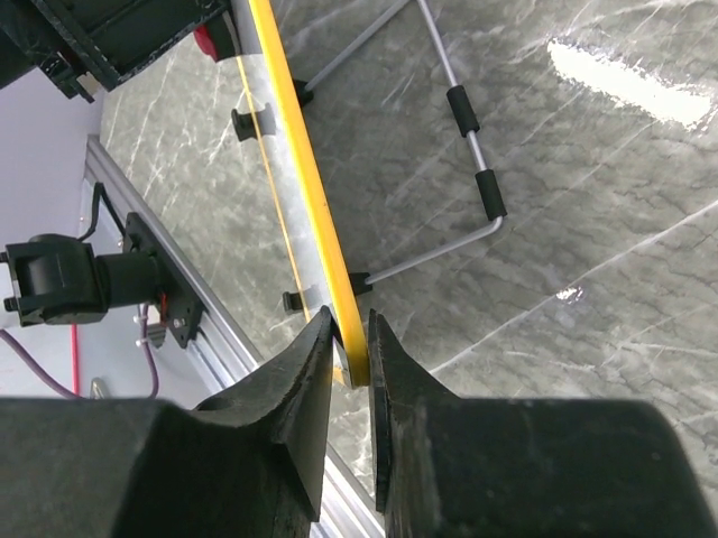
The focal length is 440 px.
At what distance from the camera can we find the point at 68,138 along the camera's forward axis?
2.144ft

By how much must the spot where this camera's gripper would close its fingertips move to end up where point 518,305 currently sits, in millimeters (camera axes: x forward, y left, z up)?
(88, -86, -2)

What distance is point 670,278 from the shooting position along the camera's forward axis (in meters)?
0.19

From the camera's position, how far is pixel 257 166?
0.38 meters

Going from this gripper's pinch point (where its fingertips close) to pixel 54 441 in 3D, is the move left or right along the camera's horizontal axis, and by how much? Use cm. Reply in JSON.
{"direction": "left", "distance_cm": 1.8}

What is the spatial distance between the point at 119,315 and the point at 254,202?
15.84 inches

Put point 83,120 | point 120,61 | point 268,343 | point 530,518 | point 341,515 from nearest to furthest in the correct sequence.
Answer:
point 530,518, point 120,61, point 341,515, point 268,343, point 83,120

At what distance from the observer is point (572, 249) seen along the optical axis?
215mm

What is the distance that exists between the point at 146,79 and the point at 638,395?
1.882 ft

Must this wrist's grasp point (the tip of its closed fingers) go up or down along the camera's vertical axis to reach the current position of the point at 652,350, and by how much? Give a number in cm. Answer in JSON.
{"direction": "down", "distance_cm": 1.9}

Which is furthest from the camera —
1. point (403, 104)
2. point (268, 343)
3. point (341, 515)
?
point (268, 343)

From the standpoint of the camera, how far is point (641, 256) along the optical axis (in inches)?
7.70

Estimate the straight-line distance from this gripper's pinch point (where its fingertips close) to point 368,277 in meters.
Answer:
0.16

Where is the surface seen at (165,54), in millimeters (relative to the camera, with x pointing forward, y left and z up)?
(475, 220, 232)

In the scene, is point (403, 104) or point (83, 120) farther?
point (83, 120)

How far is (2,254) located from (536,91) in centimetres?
47.1

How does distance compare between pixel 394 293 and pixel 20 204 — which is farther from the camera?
pixel 20 204

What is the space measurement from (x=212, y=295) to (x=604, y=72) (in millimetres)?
399

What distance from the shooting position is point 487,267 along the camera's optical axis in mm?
247

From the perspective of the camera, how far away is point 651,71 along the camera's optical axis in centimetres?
18.6

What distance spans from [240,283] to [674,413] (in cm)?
34.8

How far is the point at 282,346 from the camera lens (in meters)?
0.39

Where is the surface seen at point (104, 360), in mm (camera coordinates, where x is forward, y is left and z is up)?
(731, 440, -156)

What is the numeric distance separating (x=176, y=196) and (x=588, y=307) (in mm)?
439

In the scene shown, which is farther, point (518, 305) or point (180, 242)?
point (180, 242)

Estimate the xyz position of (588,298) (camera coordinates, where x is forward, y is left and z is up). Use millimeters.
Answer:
(213, -107, -15)

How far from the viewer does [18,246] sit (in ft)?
1.34
